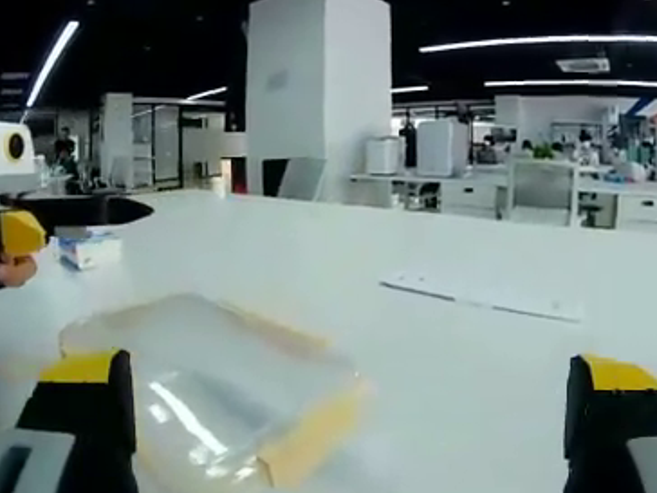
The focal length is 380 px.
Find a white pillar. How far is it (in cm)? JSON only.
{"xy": [318, 89], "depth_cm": 322.1}
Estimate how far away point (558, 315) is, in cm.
41.3
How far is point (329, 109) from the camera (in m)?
3.23
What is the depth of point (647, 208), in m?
1.78
